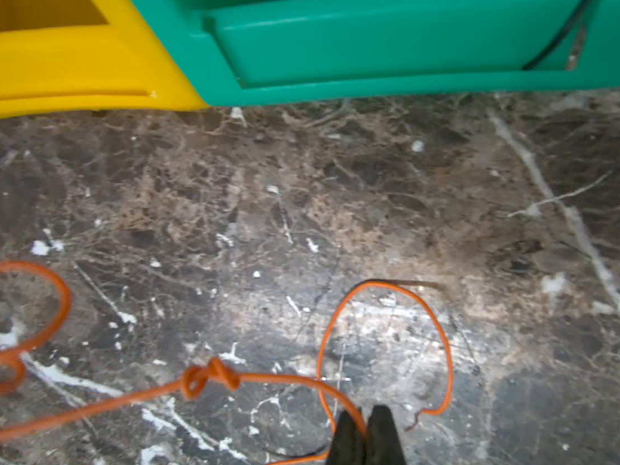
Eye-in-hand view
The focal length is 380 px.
From the spot at pixel (421, 377), how far is the spot at pixel (569, 442) (centimetres)?
6.1 cm

Let me know the depth of the spot at pixel (381, 421). (in centimetres)
8.5 cm

Can you tell how far the spot at pixel (147, 405) is from the camera (centimetres)?
21.1 cm

From this vantage point, how far off is the spot at pixel (569, 442) (centimetres)?
13.5 cm

Which is closer to where the photo was taken from, the spot at pixel (284, 107) or the spot at pixel (508, 133)?
the spot at pixel (508, 133)

